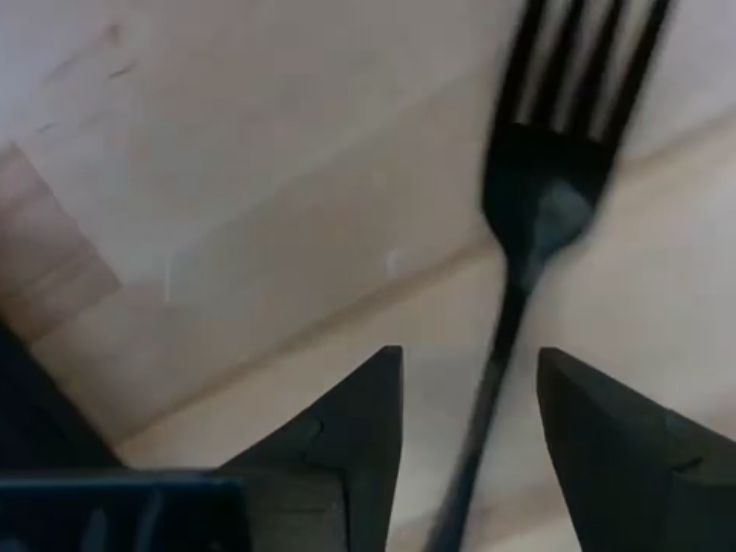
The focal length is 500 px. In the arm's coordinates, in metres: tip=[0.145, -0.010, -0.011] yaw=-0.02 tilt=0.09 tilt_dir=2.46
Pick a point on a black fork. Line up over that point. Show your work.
Black fork: at (522, 244)
Where the gripper would land: (471, 351)
Error right in the image ≈ 0.009 m
Error up in the image ≈ 0.027 m
Image right, in the arm's axes = (cos(yaw), sin(yaw)) = (cos(-0.02), sin(-0.02)) = (1.000, -0.020)
Image up, in the arm's axes = (-sin(yaw), cos(yaw)) = (0.020, 1.000)
Move = error right * image right + error up * image up = 0.009 * (1.000, -0.020) + 0.027 * (0.020, 1.000) = (0.010, 0.027) m
Goal = tip + move = (0.145, -0.010) + (0.010, 0.027) = (0.155, 0.017) m
Distance to move = sqrt(0.010^2 + 0.027^2) = 0.029 m
Already lined up (within 0.02 m)? 0.029 >= 0.02, so no
